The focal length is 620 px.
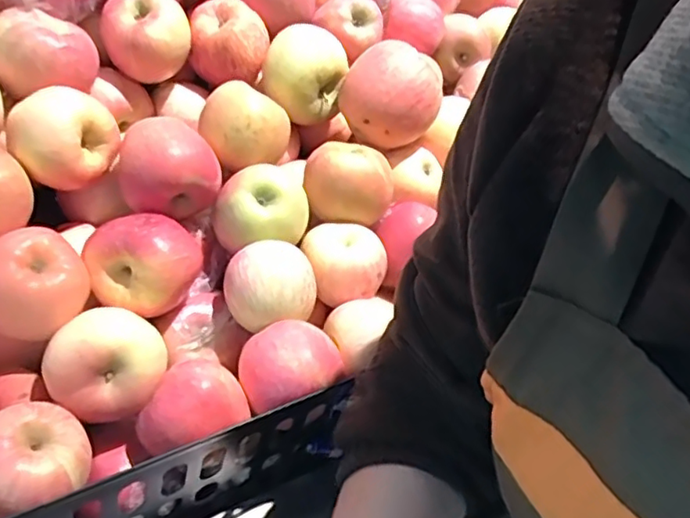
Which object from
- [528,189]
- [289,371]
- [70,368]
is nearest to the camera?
[528,189]

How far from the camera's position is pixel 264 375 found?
0.42 metres

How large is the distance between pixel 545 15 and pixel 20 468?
344 mm

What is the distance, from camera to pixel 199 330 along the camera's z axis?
47.4 cm

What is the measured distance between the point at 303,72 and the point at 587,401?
0.41 m

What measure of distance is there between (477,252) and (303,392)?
203mm

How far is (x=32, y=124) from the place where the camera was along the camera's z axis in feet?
1.41

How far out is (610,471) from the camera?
240 millimetres

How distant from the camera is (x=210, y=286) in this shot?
1.686ft

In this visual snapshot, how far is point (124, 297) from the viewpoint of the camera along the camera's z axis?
434 millimetres

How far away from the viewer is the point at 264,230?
0.48 meters

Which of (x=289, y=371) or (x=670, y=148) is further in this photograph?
(x=289, y=371)

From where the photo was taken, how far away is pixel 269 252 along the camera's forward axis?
1.541 ft

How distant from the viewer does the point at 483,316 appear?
26.8 cm

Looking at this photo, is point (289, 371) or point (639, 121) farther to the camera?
point (289, 371)

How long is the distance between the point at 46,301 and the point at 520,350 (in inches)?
11.85

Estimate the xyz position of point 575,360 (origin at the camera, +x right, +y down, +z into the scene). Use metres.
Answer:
(0.090, 0.040, 0.243)

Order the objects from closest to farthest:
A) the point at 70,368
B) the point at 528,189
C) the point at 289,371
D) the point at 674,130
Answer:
the point at 674,130 < the point at 528,189 < the point at 70,368 < the point at 289,371

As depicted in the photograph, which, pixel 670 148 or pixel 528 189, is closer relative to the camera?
pixel 670 148

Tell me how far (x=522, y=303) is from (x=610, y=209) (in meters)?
0.05

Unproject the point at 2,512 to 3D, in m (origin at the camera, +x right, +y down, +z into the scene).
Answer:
(-0.183, 0.136, 0.332)

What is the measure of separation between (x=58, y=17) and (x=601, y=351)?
49.6cm

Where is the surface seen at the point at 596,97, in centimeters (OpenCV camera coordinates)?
(9.3, -6.0, 22.9)
